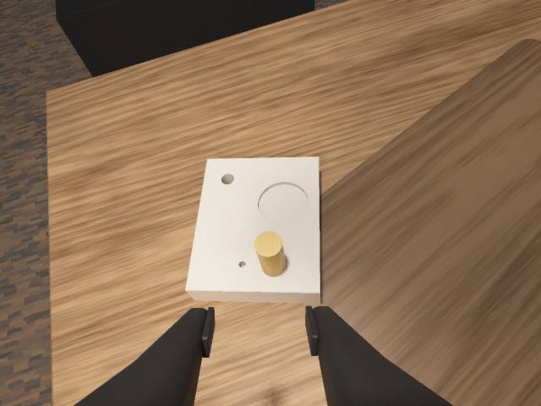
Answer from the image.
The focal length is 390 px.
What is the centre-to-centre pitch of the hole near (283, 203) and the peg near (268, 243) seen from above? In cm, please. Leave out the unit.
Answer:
4.6
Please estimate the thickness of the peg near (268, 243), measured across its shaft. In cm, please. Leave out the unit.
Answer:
1.6
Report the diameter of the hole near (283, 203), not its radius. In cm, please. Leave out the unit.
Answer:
3.5
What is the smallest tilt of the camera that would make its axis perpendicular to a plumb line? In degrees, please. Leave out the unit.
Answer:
59
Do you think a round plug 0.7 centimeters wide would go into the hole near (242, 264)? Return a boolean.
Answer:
false
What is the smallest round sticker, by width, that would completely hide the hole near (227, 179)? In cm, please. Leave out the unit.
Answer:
1.0
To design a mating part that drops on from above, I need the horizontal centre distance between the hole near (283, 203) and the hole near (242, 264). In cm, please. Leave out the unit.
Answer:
5.2
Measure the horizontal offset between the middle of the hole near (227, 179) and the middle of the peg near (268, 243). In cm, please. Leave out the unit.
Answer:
7.6
